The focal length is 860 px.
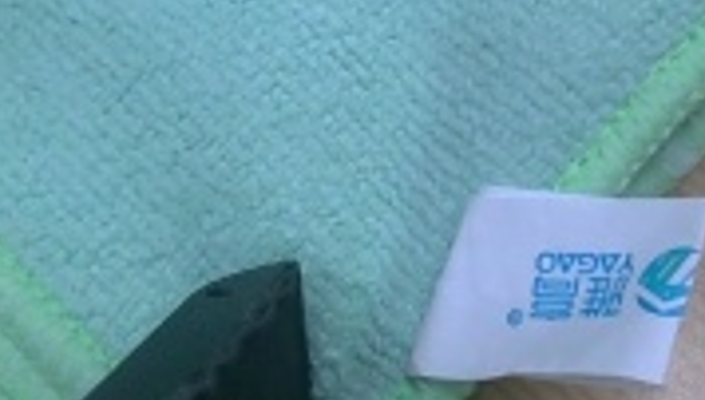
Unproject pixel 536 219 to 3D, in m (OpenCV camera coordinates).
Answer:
(0.018, 0.002, 0.083)

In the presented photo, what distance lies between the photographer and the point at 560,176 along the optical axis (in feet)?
0.289

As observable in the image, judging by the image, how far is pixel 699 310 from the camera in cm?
10.5

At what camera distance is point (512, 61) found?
94 millimetres

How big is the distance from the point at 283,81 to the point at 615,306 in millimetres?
46

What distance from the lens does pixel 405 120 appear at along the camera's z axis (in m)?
0.097

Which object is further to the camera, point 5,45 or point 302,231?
point 5,45

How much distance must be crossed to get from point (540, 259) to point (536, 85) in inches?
0.81

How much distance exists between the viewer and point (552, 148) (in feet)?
0.294

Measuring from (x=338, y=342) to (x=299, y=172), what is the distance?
0.020 m

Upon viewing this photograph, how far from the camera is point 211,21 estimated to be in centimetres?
10.9

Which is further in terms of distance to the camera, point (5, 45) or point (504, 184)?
point (5, 45)

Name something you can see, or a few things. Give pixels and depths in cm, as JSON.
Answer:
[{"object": "cloth", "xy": [255, 33], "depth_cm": 10.6}]

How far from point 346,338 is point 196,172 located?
2.7 cm

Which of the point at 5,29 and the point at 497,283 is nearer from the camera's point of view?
the point at 497,283

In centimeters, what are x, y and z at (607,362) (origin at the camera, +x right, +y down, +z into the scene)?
(2.5, 1.6, 8.0)

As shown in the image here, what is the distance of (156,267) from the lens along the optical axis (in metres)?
0.101

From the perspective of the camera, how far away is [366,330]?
90mm
